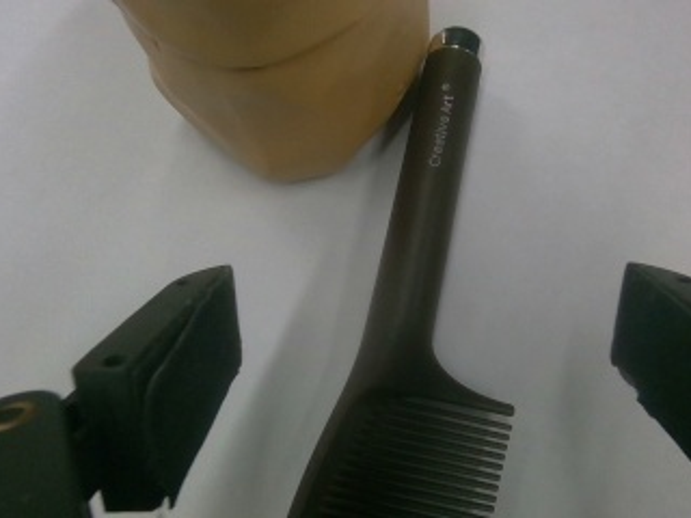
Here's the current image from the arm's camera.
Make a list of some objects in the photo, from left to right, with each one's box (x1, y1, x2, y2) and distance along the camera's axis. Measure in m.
- tan container: [117, 0, 428, 181]; 0.106 m
- black comb: [289, 28, 514, 518]; 0.124 m

